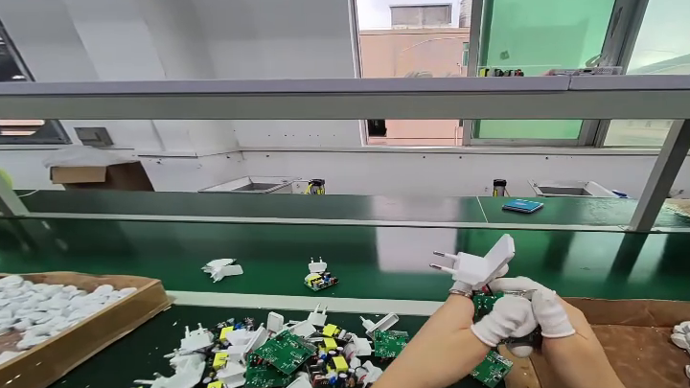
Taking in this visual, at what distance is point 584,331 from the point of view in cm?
15.0

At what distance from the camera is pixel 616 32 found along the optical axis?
1.684 meters

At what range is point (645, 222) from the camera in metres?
0.672

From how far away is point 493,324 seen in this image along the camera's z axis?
0.497 ft

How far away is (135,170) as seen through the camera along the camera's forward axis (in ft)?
10.518

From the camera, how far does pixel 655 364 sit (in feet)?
0.901

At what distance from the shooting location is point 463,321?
172mm

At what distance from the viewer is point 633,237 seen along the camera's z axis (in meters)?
0.698

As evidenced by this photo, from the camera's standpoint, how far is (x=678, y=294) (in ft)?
4.350

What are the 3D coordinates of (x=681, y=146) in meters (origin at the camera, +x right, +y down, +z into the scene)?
(0.810, -0.166, 0.580)
